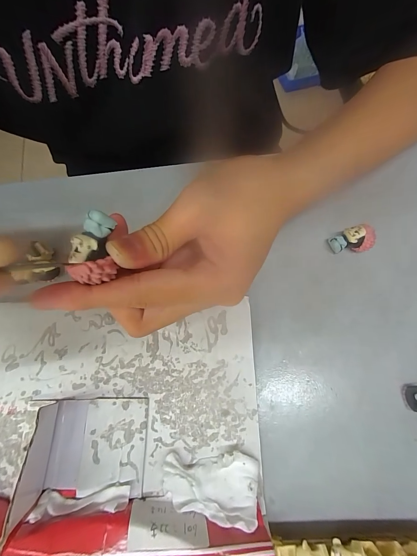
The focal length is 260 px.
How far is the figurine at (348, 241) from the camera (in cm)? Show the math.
Edges: (327, 246), (375, 233)
Real size ≈ 3.7 cm
Size in the image = sqrt((375 - 327)^2 + (246 - 233)^2) = 50 px
Distance = focal length * real size / size in the image = 260 * 3.7 / 50 = 19.2 cm
